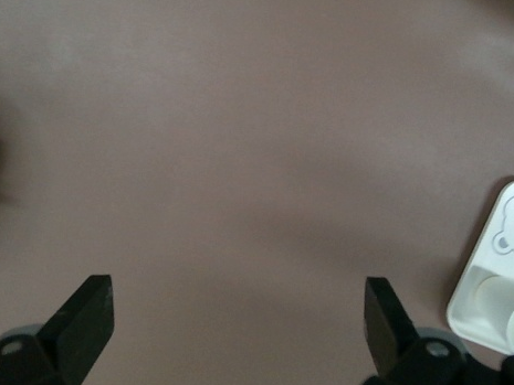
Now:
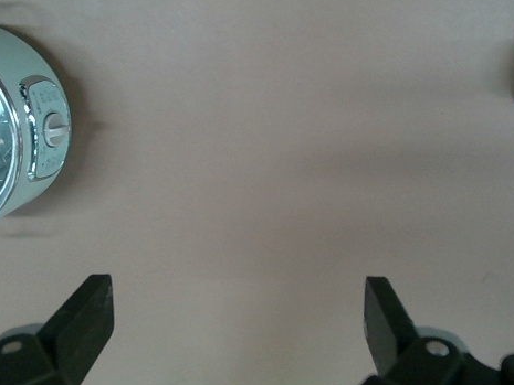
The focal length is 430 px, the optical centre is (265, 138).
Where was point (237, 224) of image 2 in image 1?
[116, 355]
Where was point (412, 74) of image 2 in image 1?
[351, 259]
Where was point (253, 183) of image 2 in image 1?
[150, 316]
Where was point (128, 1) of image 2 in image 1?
[92, 85]
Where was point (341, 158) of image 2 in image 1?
[251, 320]
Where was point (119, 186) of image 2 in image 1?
[0, 272]
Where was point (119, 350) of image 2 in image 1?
out of view
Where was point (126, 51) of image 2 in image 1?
[68, 133]
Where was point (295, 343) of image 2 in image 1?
out of view
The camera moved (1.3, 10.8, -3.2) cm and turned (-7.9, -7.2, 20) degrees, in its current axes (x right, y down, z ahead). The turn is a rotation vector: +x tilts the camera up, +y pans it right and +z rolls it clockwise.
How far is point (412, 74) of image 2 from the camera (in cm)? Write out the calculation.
In image 1: (351, 259)
Lens distortion: small
Corrected for the turn = (351, 259) rotated by (7.9, 7.2, -20) degrees = (432, 155)
Shift in y = 155 - 74 = 81 px
Pixels from centre = 155 - 138 = 17 px
Depth = (focal length * move down - pixels from centre * move ahead) / shift = (430 * 10.8 - 17 * (-3.2)) / 81 = (4644 - (-54.4)) / 81 = 4698.4 / 81 = 58.0 cm
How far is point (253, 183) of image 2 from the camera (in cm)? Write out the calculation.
In image 1: (150, 316)
Lens distortion: small
Corrected for the turn = (150, 316) rotated by (7.9, 7.2, -20) degrees = (262, 266)
Shift in y = 266 - 183 = 83 px
Pixels from centre = 266 - 138 = 128 px
Depth = (focal length * move down - pixels from centre * move ahead) / shift = (430 * 10.8 - 128 * (-3.2)) / 83 = (4644 - (-409.6)) / 83 = 5053.6 / 83 = 60.9 cm
